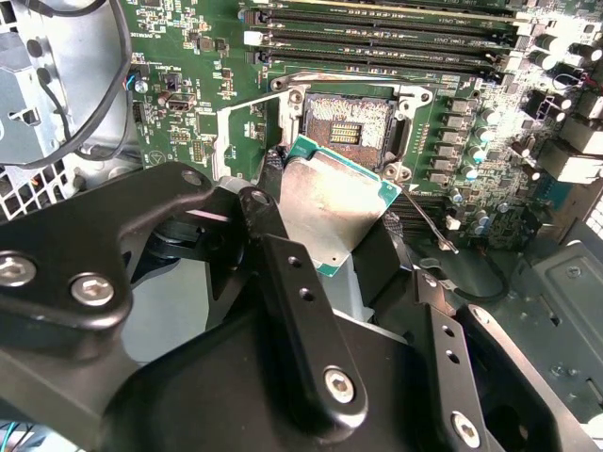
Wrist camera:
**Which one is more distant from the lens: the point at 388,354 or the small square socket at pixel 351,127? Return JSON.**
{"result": "small square socket at pixel 351,127"}

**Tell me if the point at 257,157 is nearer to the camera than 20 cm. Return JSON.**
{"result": false}

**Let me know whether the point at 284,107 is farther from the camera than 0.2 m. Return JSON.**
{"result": true}

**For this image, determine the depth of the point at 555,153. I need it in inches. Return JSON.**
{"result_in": 9.5}

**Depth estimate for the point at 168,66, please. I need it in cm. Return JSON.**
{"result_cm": 23.1}

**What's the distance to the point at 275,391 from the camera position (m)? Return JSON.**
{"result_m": 0.065}

